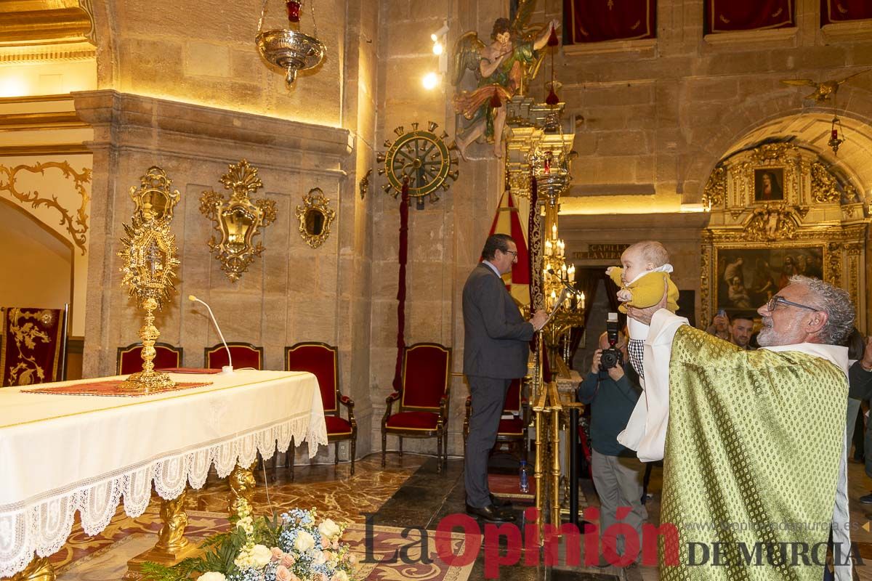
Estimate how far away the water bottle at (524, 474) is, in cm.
559.8
